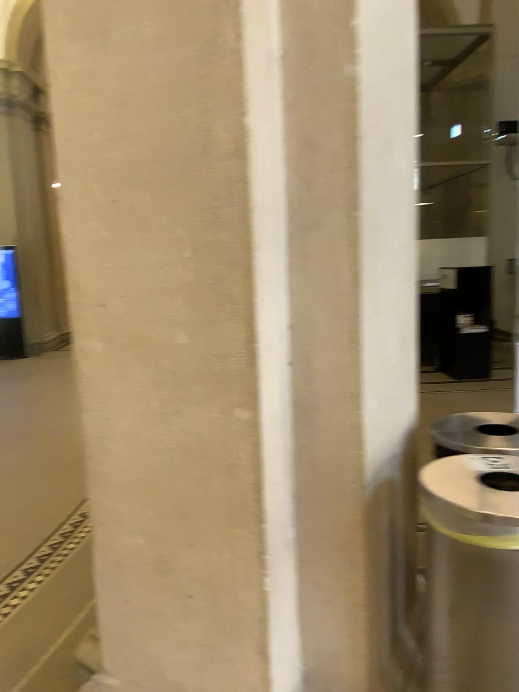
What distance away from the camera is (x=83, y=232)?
141 centimetres

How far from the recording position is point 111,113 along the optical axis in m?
1.31

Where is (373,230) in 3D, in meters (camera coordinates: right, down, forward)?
(0.27, -0.27, 1.36)

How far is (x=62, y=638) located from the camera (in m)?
2.20

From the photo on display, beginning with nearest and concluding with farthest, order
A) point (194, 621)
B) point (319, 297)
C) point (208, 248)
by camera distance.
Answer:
1. point (208, 248)
2. point (319, 297)
3. point (194, 621)

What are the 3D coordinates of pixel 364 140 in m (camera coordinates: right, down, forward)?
(0.24, -0.46, 1.30)

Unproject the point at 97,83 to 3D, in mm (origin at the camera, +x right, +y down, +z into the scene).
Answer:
(-376, -599, 1321)

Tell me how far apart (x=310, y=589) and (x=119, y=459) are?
0.59 meters

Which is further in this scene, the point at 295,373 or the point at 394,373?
the point at 394,373

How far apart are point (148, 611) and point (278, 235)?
1019 mm

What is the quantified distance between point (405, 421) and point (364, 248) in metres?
0.60

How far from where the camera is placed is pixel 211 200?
48.5 inches

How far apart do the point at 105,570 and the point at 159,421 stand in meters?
0.49

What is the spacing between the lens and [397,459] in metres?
1.62

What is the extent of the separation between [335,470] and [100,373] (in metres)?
0.63

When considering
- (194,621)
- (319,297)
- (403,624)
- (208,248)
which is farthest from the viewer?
(403,624)

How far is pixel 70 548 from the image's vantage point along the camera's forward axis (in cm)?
288

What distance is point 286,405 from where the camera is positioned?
140 cm

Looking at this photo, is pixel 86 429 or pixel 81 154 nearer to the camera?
pixel 81 154

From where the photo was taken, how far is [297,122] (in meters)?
1.31

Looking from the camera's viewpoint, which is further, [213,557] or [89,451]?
[89,451]

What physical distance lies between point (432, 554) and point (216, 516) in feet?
1.86

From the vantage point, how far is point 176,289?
4.28ft
